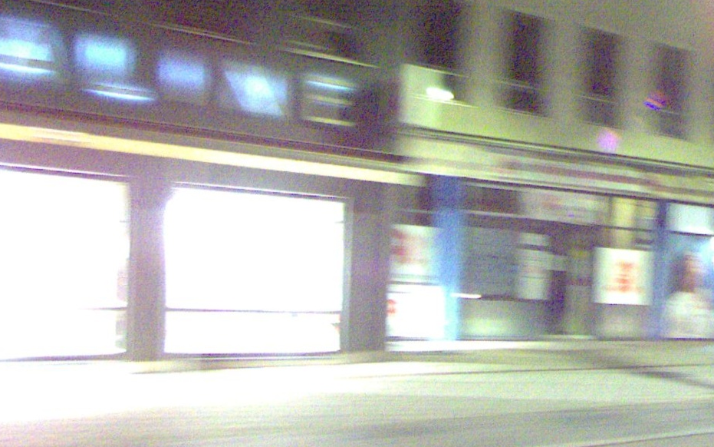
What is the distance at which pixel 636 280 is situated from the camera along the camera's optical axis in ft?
49.6

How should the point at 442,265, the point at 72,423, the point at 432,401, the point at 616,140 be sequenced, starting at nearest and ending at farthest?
1. the point at 72,423
2. the point at 432,401
3. the point at 442,265
4. the point at 616,140

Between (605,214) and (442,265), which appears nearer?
(442,265)

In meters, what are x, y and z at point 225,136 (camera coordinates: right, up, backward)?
(-1.64, 1.06, -10.44)

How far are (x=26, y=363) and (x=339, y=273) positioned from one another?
4.09 m

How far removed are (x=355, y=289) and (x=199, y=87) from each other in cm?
343

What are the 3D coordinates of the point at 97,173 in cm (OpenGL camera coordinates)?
(-327, 60, -1075)

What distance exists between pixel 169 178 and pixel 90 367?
254 cm

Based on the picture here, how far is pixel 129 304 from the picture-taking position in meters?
10.6

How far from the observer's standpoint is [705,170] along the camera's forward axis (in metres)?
13.8

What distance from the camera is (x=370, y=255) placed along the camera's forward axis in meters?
11.7

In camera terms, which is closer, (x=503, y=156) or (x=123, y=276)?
(x=123, y=276)

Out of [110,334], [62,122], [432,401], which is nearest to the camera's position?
[432,401]

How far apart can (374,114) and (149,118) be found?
326cm

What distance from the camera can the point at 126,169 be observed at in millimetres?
10653

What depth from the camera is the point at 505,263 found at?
14.6 m

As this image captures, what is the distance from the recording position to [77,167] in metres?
10.5

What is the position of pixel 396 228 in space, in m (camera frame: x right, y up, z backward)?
(0.63, -0.07, -11.73)

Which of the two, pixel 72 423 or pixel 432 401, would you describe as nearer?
pixel 72 423

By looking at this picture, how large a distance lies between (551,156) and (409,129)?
3.65m

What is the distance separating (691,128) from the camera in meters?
15.3

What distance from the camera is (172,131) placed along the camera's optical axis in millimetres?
10186

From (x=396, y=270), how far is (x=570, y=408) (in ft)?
14.9
